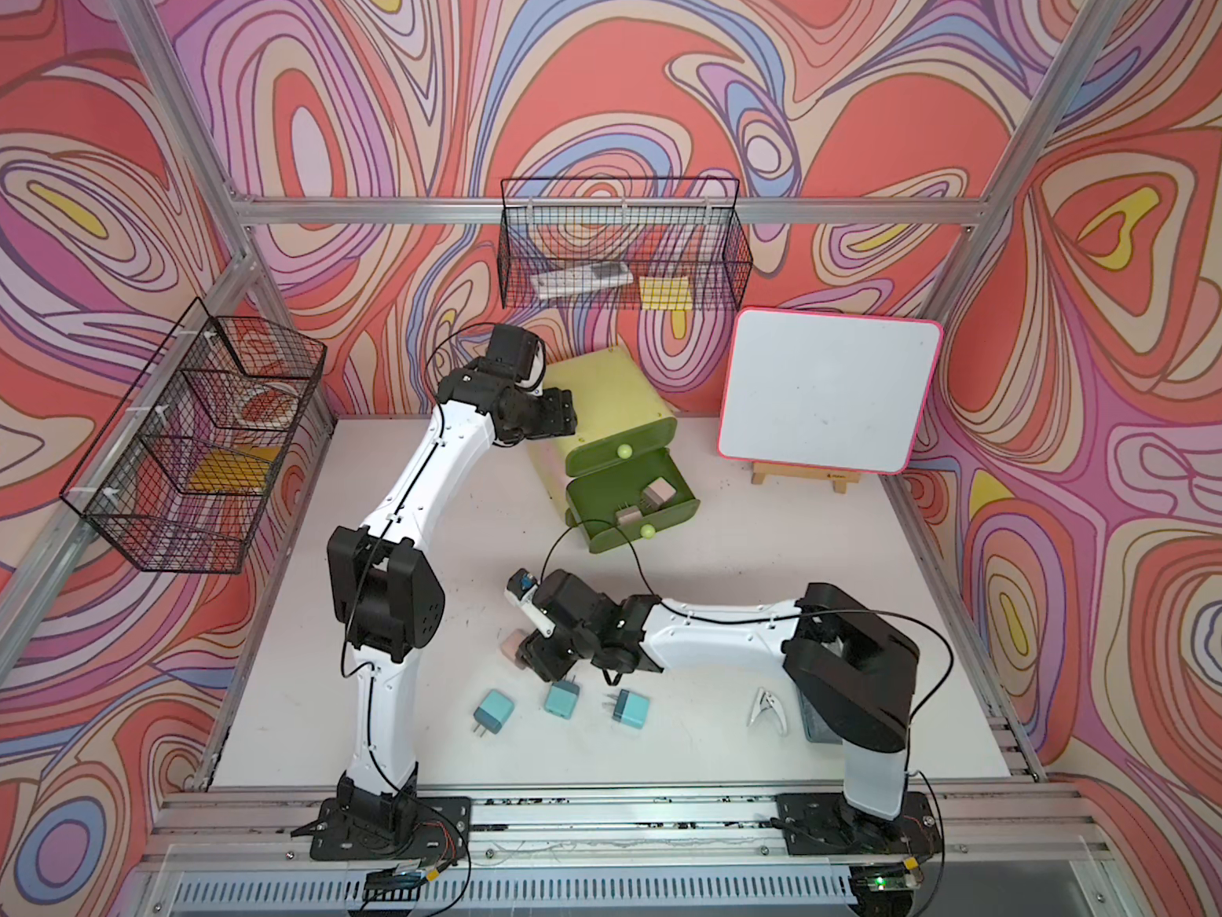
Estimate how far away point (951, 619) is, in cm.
95.8
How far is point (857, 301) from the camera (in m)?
1.063
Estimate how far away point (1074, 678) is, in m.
0.770
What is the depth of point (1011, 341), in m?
0.872
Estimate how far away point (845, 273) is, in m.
1.019
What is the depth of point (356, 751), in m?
0.630
